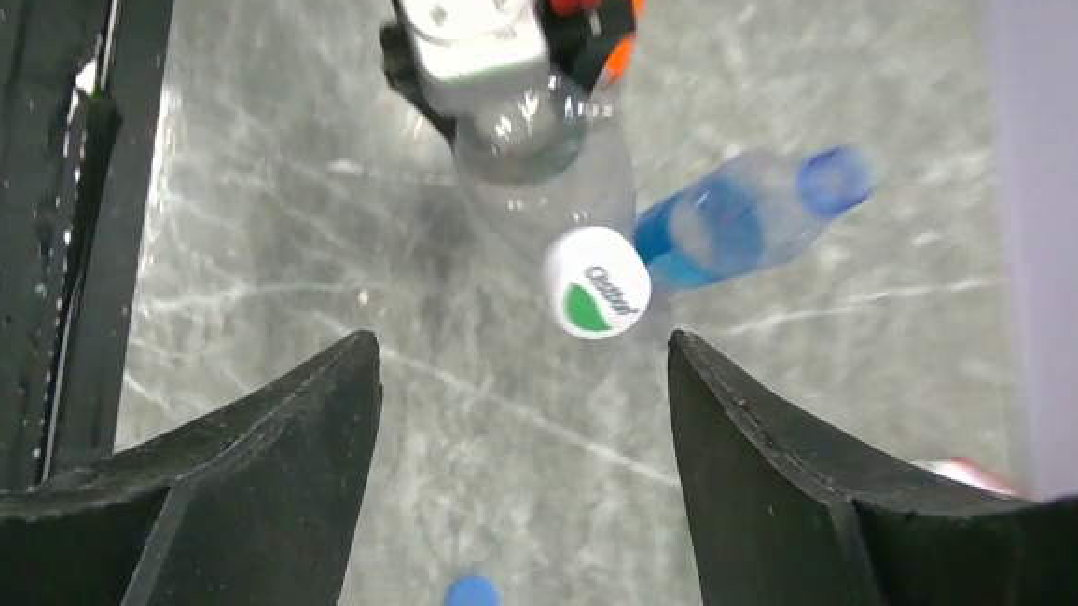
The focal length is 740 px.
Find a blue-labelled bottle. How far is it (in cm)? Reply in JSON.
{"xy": [730, 222], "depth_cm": 39.8}
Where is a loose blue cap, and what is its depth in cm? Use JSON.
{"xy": [472, 605], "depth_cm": 46.0}
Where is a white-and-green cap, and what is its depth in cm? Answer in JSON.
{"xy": [595, 280], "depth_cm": 20.3}
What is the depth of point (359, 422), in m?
0.13
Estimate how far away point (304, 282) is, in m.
0.47
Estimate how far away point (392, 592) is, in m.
0.45
